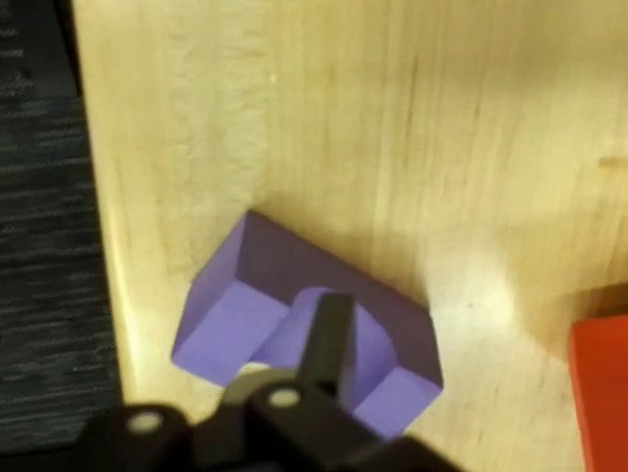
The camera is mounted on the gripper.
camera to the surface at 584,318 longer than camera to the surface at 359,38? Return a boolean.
true

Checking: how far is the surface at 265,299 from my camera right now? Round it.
It's 0.22 m away.

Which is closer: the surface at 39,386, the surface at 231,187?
The surface at 231,187 is the nearer one.

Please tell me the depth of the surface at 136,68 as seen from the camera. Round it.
About 0.23 m.

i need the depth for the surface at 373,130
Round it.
Roughly 0.23 m.

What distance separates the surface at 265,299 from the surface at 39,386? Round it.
About 1.50 m apart.

